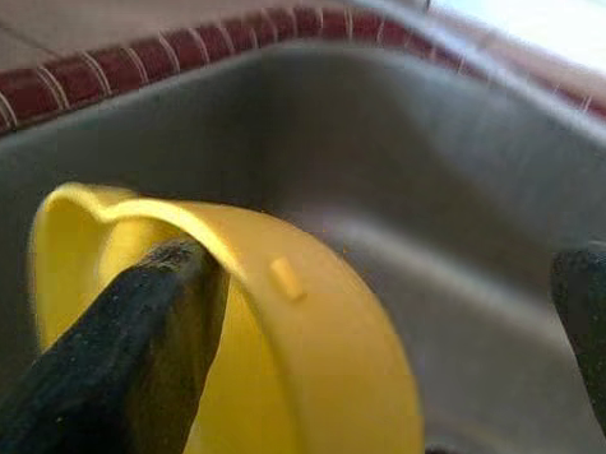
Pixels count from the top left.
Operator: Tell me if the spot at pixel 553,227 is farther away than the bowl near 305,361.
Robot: Yes
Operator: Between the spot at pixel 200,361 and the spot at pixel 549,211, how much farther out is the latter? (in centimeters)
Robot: I'd say 21.1 cm.
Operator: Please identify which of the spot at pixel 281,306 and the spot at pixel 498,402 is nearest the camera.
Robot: Closer: the spot at pixel 281,306
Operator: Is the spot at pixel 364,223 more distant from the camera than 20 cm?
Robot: Yes
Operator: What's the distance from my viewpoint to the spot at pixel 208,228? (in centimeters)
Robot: 9.4 cm.
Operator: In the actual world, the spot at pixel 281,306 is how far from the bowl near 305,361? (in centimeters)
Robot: About 1.0 cm apart.
